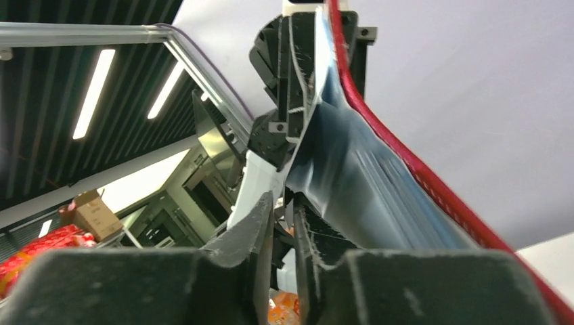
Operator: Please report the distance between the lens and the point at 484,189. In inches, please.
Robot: 23.1 inches
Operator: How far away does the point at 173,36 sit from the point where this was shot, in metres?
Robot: 0.799 metres
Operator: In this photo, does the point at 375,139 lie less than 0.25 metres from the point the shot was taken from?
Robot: yes
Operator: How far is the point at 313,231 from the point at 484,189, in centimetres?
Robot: 63.3 centimetres
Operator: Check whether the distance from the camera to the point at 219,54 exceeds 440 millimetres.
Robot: yes
